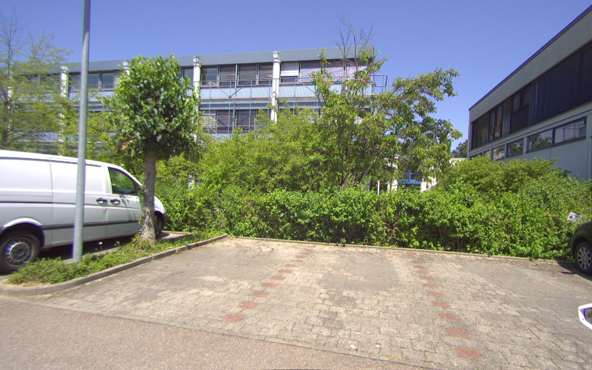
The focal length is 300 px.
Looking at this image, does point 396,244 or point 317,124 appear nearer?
point 396,244

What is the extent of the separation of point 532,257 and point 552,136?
42.2 ft

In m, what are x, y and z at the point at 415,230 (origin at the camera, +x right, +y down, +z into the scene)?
(2.99, 1.05, 7.72)

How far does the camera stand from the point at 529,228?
7.17 meters

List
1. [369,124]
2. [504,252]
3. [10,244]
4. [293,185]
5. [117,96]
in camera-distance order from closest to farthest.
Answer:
[10,244] → [117,96] → [504,252] → [293,185] → [369,124]

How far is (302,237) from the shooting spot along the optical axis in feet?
27.8

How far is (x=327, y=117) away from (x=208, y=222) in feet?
15.1

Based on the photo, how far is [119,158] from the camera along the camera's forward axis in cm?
594

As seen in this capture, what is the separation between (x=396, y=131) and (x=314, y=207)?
4.95m

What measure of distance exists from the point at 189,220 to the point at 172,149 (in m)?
3.52

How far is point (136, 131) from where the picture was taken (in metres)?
5.64

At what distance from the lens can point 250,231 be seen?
885 centimetres

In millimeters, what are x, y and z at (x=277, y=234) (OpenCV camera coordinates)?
(-595, 1317, 8744)

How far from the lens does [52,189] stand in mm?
5367

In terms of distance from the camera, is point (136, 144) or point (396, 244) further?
point (396, 244)

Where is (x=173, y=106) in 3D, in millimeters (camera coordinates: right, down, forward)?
(-2542, -1573, 6183)

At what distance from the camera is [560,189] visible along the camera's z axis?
9.02m

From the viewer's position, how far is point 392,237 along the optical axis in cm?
809

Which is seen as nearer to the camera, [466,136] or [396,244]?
[396,244]

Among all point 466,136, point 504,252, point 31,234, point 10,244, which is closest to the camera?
point 10,244

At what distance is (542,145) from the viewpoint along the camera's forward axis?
16320mm

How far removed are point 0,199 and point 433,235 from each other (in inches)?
342

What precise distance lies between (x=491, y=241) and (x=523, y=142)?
15.0 m
